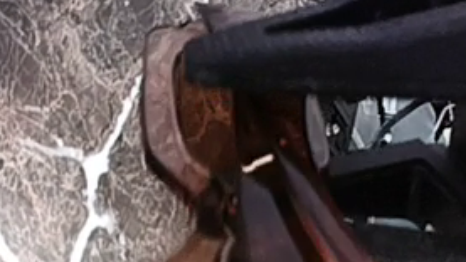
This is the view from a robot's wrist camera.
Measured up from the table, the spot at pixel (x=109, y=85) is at 0.0 cm.
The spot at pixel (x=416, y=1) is 18.1 cm above the table.
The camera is 21.1 cm above the table.
